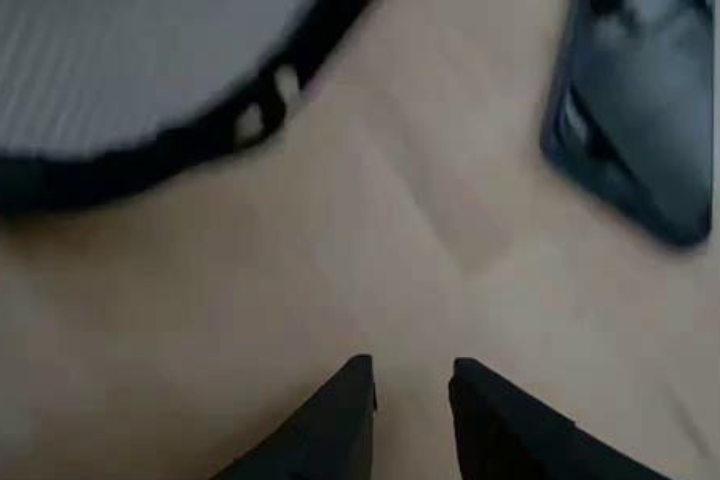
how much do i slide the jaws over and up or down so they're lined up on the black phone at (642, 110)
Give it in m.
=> 0.096 to the right, 0.051 up
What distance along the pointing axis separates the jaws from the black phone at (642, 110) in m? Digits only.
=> 0.115
